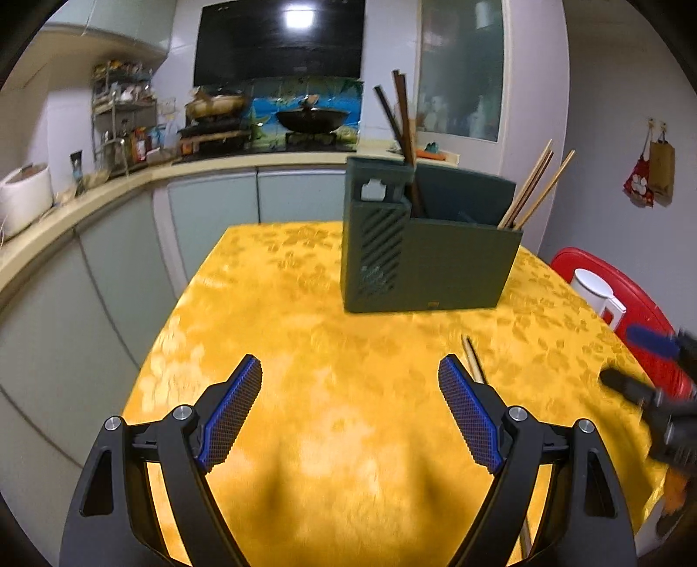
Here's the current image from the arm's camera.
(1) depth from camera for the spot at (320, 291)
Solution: The camera is 33.8 cm from the spot at (320, 291).
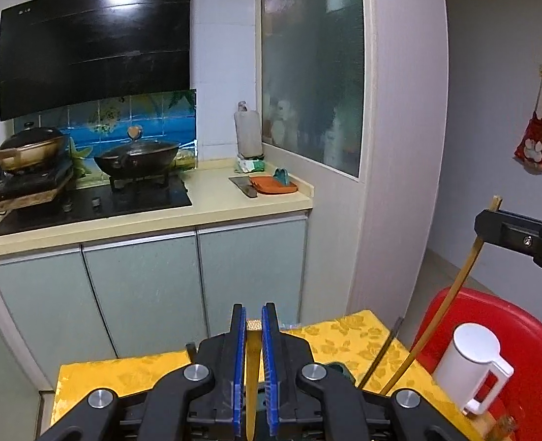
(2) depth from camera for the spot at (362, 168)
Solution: The camera is 75.0 cm from the spot at (362, 168).
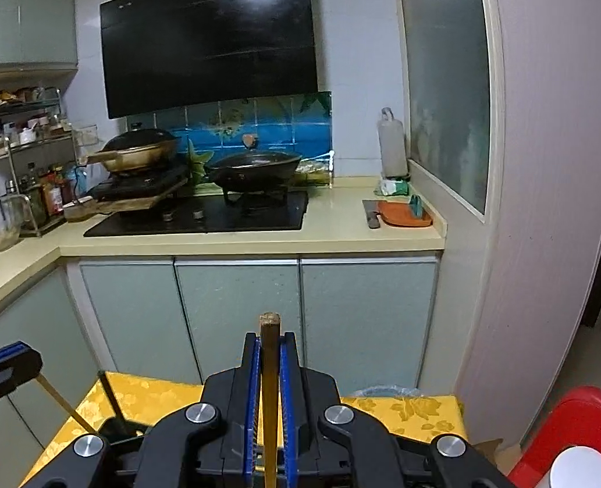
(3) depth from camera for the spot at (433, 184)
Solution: The camera is 100.7 cm from the spot at (433, 184).
